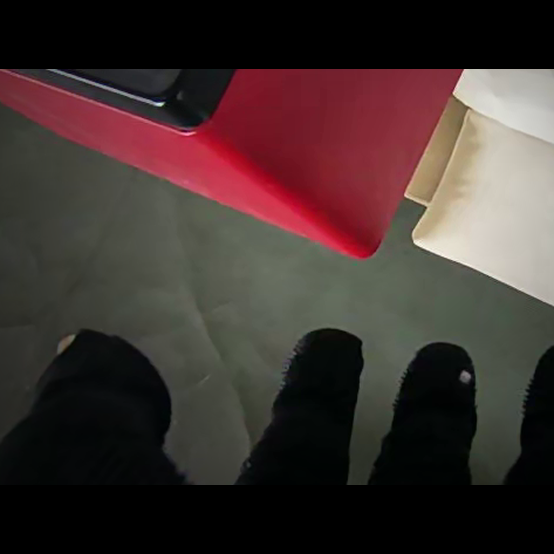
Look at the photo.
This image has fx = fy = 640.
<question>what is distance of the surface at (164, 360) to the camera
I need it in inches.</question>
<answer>Roughly 29.3 in.</answer>
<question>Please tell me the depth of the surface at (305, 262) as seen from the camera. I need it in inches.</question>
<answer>About 27.6 in.</answer>
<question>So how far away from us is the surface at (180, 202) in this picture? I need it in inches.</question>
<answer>The camera is 30.7 in from the surface at (180, 202).</answer>
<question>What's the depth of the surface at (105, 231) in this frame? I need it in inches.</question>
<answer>Approximately 32.0 in.</answer>
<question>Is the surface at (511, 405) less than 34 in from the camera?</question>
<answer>Yes</answer>
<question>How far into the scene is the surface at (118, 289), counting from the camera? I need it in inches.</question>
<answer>Somewhere near 31.0 in.</answer>
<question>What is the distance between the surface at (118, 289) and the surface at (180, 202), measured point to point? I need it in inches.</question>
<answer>4.9 in</answer>
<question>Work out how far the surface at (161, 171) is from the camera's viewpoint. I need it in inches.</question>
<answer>Its depth is about 17.3 in.</answer>
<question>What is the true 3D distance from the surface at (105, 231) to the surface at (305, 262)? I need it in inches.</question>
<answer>Best guess: 10.2 in.</answer>
